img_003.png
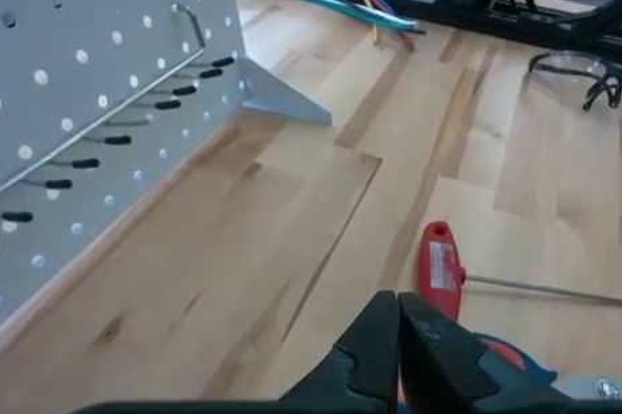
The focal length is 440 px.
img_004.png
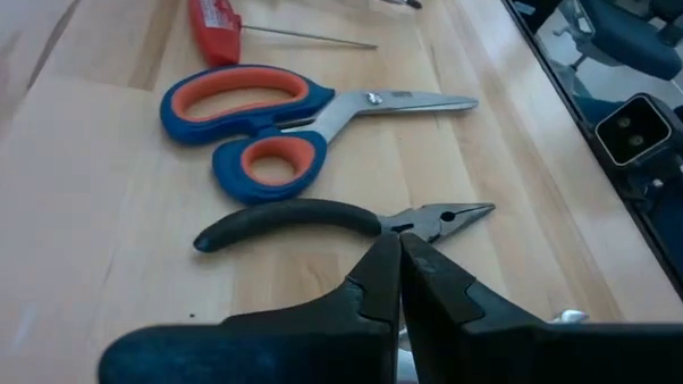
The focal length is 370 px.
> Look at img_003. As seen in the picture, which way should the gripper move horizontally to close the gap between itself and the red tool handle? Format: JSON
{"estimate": "right"}
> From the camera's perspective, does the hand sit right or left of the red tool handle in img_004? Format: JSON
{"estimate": "right"}
